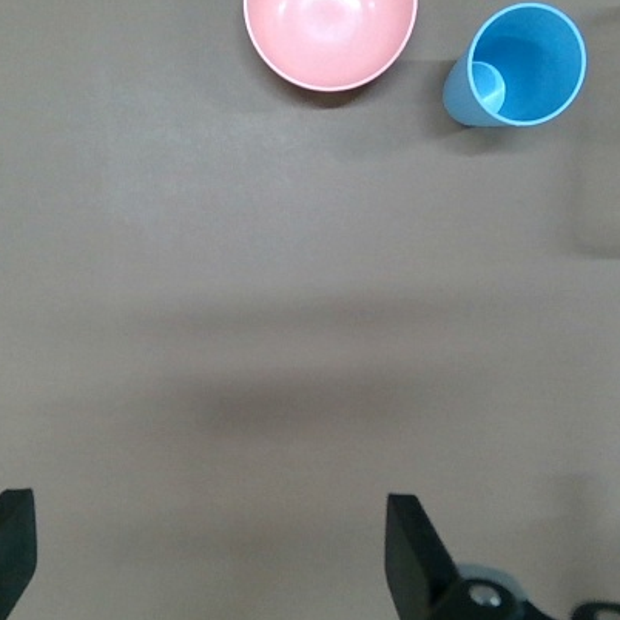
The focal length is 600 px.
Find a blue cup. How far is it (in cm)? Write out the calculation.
Location: (520, 71)
Endpoints: (515, 5), (515, 125)
Apparent span = 125 - 5 = 120 px
Physical span ≈ 9.4 cm
Distance from the camera = focal length · physical span / apparent span = 600 · 9.4 / 120 = 47.0 cm
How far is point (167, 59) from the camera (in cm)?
52.3
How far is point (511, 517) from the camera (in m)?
0.57
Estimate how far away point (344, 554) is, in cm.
57.7
